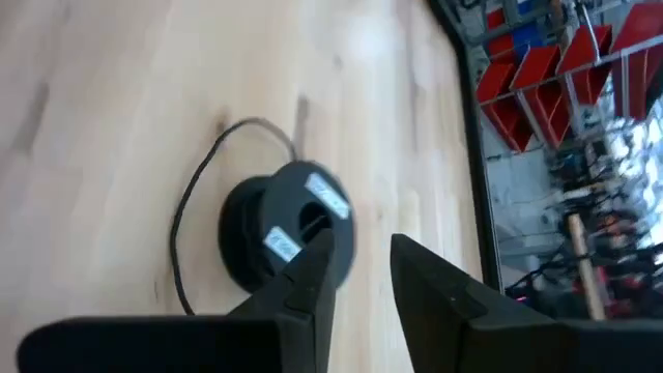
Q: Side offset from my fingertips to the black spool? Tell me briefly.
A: For the black spool: 3.1 cm to the left.
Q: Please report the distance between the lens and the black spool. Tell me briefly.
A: About 14.5 cm.
